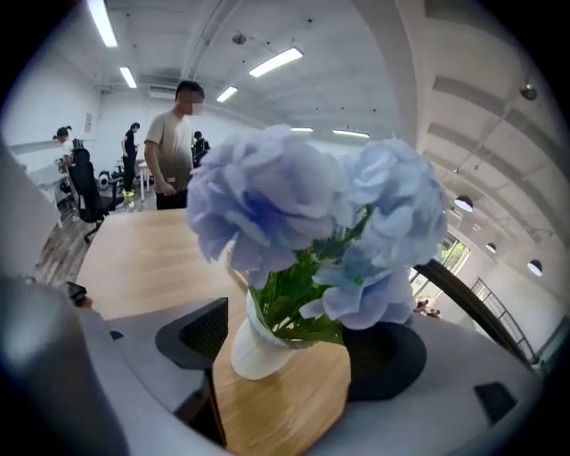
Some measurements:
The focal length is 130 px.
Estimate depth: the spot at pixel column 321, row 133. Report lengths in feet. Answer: 15.5 feet
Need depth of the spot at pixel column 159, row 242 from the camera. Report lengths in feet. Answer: 1.4 feet
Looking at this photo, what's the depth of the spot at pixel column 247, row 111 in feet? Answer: 13.4 feet
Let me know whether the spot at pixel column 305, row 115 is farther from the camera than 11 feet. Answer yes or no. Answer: Yes
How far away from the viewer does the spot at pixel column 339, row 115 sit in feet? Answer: 11.7 feet
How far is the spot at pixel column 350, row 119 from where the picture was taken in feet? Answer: 11.6 feet
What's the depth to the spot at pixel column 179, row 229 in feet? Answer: 1.8 feet
